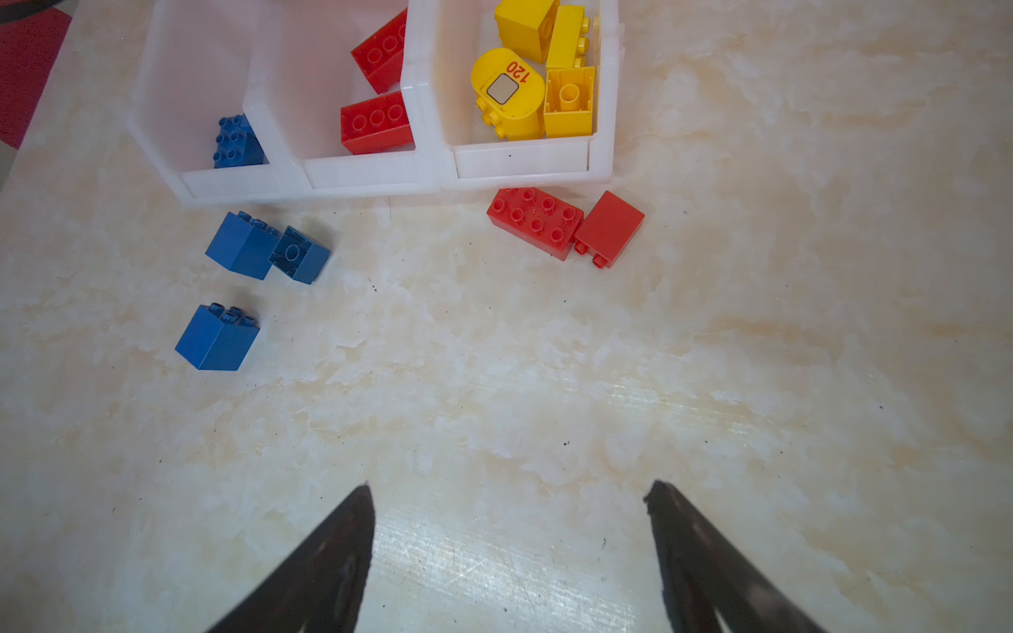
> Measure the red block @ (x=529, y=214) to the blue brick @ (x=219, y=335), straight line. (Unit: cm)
About 25.5 cm.
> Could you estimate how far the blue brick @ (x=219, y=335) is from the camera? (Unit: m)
About 0.276 m.
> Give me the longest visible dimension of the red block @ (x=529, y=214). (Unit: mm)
About 61 mm.
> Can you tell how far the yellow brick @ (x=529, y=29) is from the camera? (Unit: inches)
About 10.4 in.
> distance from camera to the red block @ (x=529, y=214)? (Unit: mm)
About 255 mm.
